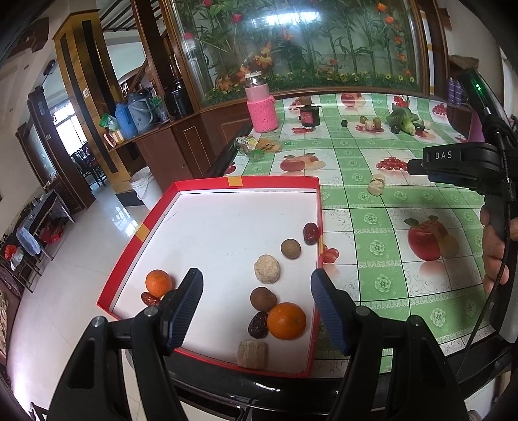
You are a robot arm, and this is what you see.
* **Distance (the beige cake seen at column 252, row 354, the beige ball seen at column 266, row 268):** 8.7 cm
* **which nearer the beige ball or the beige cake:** The beige cake
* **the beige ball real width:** 2.7 cm
